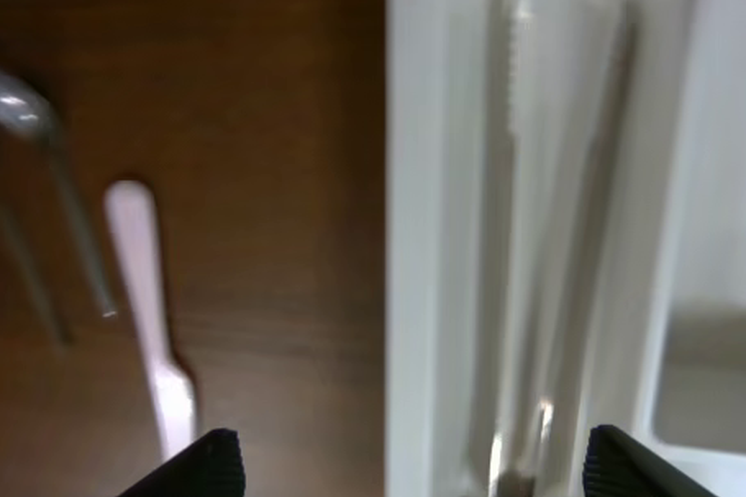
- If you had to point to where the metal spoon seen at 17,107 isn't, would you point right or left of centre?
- right
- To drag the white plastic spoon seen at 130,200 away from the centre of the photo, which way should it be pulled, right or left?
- left
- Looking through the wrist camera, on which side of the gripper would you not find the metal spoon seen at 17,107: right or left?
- right
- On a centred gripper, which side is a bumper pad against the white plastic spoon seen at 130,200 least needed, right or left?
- right
